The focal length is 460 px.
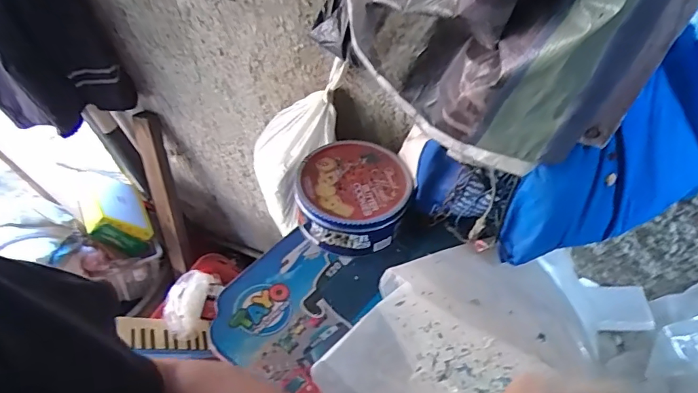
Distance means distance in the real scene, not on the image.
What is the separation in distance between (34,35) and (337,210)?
2.668ft

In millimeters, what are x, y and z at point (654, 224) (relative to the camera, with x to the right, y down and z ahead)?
(511, 46, 766)

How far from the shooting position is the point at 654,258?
0.831m

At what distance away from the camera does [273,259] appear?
0.752 meters

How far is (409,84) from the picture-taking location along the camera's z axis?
20.14 inches

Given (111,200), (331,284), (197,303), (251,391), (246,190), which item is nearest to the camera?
(251,391)

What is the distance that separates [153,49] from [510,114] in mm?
899

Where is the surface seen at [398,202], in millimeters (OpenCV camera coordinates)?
(78, 9, 720)

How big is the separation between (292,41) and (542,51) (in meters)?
0.560

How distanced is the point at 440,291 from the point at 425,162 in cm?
18.9

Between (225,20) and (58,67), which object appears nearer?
(225,20)

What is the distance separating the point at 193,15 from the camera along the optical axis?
909 millimetres

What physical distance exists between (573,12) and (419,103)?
7.85 inches

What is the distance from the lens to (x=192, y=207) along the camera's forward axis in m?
1.645

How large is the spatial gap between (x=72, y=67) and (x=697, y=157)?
1.219 meters

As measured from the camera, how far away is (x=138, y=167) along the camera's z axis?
5.109 ft

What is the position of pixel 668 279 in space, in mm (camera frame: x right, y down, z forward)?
(595, 154, 852)

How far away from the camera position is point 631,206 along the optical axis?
1.991 ft

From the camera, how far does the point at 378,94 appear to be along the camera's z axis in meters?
0.834

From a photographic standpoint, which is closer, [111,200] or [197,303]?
[197,303]

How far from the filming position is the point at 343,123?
90.7 cm

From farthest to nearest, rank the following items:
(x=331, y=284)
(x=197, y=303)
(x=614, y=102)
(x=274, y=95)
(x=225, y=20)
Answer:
(x=197, y=303) → (x=274, y=95) → (x=225, y=20) → (x=331, y=284) → (x=614, y=102)

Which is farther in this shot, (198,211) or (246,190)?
(198,211)
